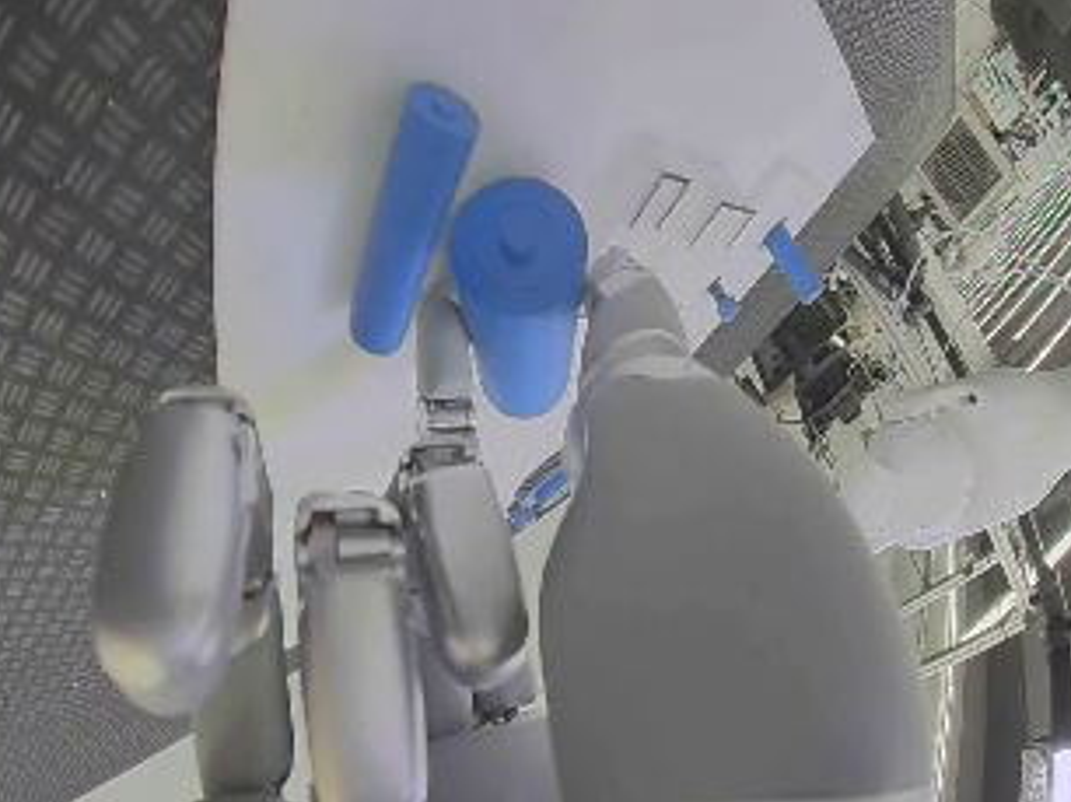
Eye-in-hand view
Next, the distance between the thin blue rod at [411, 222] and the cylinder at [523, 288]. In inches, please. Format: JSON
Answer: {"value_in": 1.3}
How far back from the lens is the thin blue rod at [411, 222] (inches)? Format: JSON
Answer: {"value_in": 3.2}
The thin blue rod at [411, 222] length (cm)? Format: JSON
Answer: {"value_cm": 4.8}
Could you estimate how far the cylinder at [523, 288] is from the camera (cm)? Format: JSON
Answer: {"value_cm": 10.7}
